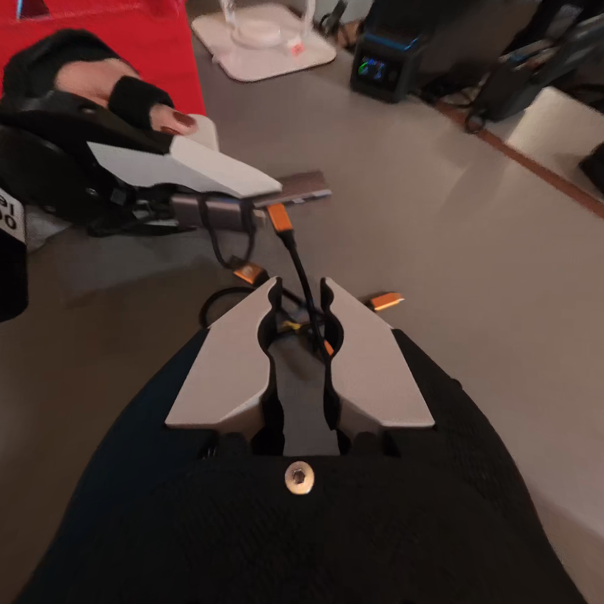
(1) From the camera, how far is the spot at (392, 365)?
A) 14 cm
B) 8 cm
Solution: B
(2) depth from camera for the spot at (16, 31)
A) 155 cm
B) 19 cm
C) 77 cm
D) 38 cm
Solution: B
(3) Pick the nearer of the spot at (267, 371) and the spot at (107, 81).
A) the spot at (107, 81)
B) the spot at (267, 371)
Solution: B
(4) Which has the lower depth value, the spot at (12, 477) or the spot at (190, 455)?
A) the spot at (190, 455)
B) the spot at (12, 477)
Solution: A
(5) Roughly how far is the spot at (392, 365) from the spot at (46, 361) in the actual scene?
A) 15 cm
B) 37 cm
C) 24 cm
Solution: C
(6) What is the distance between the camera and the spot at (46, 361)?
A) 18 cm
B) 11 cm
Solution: A
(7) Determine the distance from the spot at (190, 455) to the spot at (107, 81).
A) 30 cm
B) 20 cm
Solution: B
